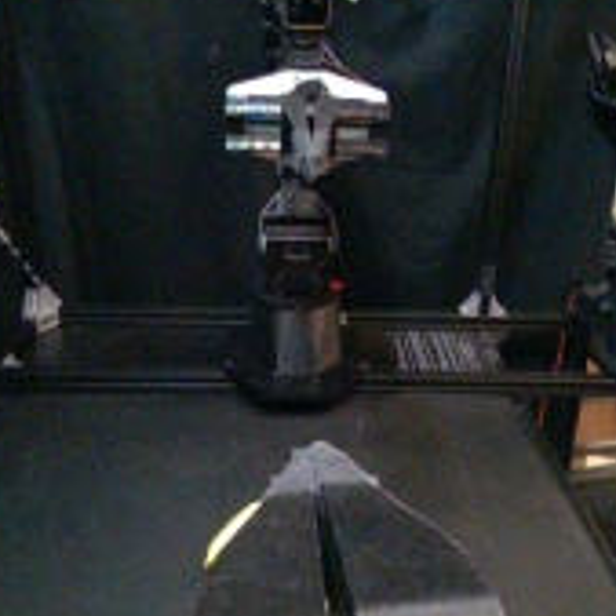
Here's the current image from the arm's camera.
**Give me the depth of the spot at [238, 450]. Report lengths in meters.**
Around 0.720 m.

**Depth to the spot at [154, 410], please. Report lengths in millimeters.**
Around 797 mm.

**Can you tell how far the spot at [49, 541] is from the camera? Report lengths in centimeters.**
Around 59.4 cm.

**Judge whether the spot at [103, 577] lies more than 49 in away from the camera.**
No.

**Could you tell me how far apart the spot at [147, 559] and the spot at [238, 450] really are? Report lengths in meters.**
Around 0.176 m.

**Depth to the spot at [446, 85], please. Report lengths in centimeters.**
Around 97.5 cm.

